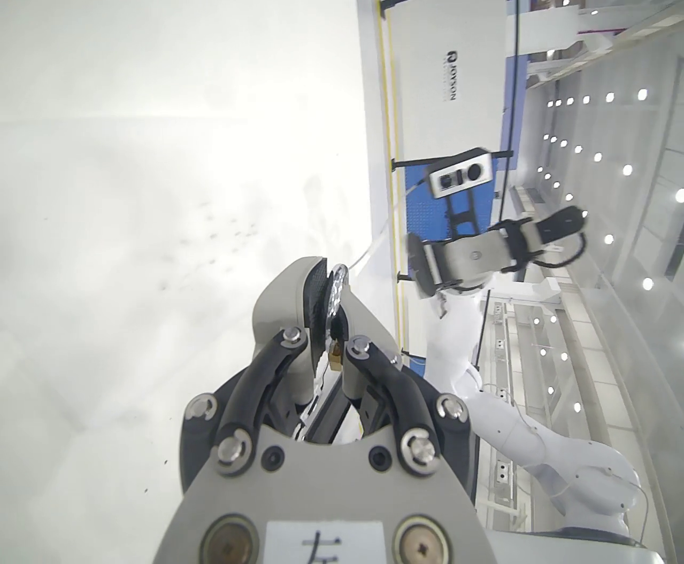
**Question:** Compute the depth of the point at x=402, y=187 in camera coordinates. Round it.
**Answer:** It's 2.98 m away.

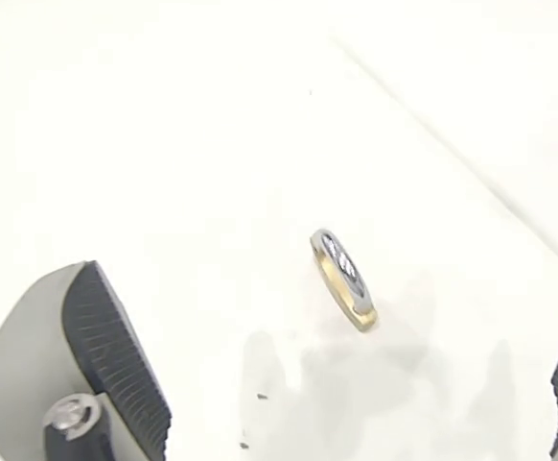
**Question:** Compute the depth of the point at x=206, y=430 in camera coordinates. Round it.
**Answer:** It's 0.21 m away.

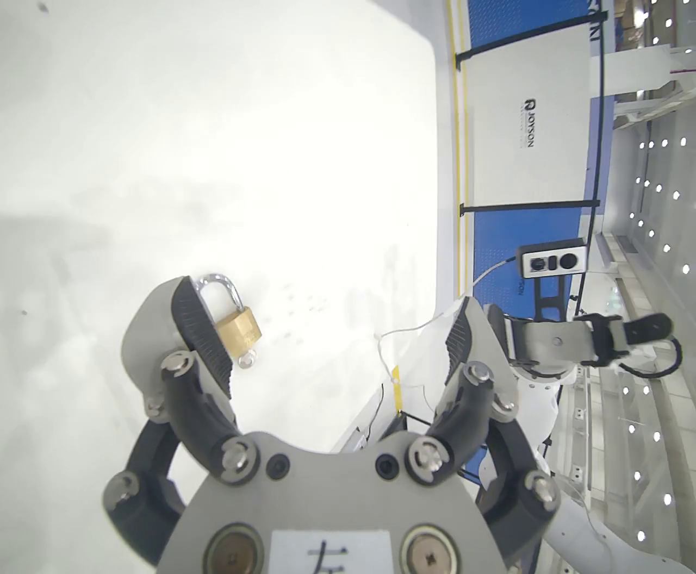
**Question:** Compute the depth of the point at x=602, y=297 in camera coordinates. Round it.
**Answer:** It's 4.32 m away.

